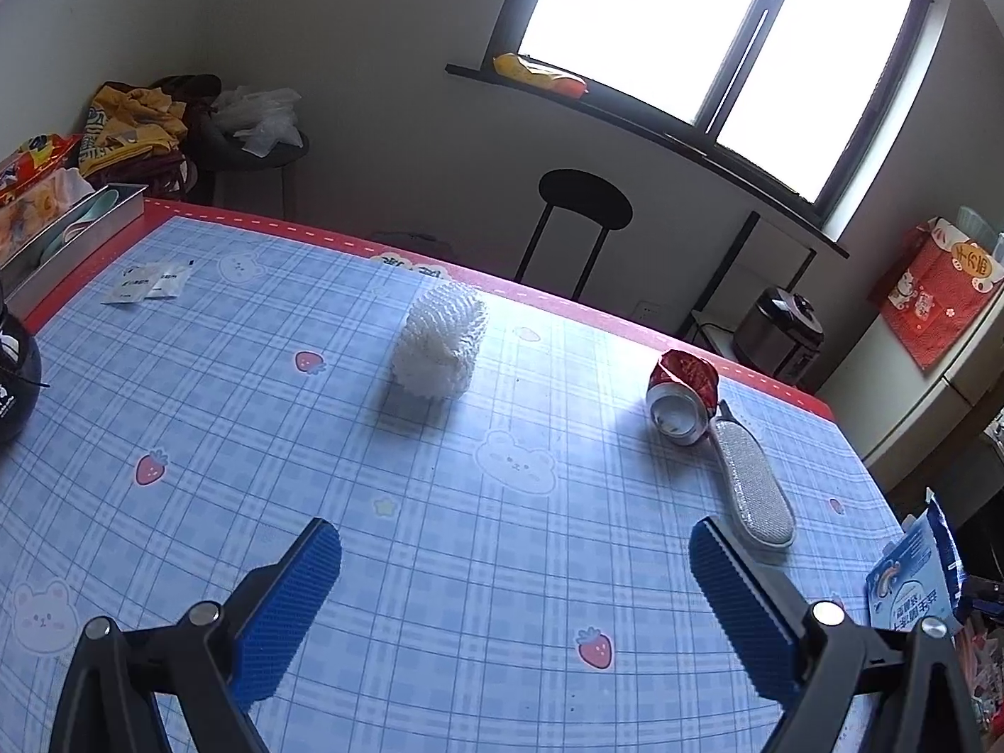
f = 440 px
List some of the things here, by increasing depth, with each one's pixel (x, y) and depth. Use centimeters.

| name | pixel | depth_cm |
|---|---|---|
| white small packet | [172, 279] | 32.7 |
| crushed red can | [682, 393] | 37.8 |
| black stool | [212, 152] | 62.9 |
| white plastic bag | [263, 119] | 67.4 |
| black stool | [587, 194] | 97.9 |
| rice cooker | [781, 335] | 113.4 |

